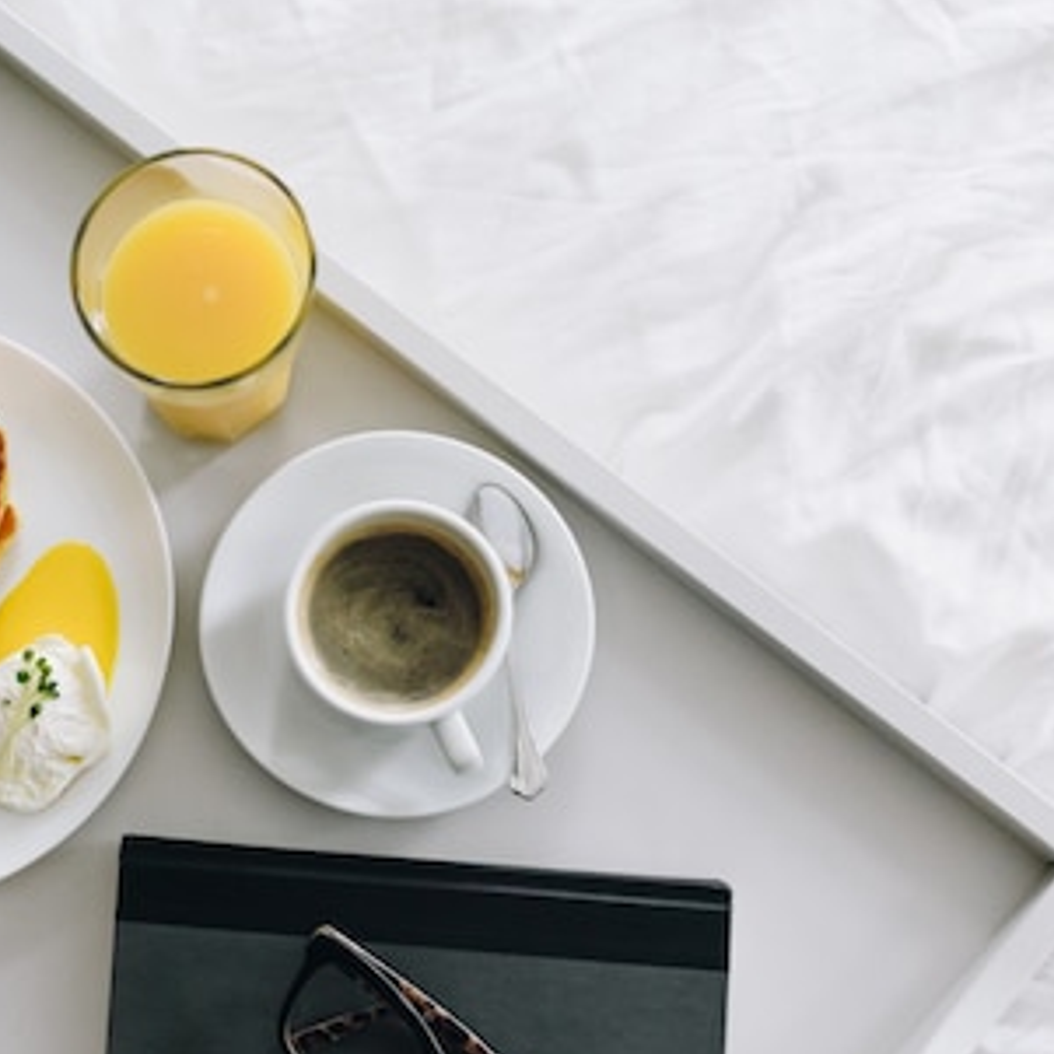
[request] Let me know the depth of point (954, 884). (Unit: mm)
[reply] 979mm.
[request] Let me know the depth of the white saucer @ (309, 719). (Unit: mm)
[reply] 969mm.
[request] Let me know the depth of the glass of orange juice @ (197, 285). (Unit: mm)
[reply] 961mm.
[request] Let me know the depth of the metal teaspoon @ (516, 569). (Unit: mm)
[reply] 968mm.
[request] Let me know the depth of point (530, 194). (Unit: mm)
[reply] 1092mm.
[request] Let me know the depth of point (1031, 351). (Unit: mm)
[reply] 1079mm.
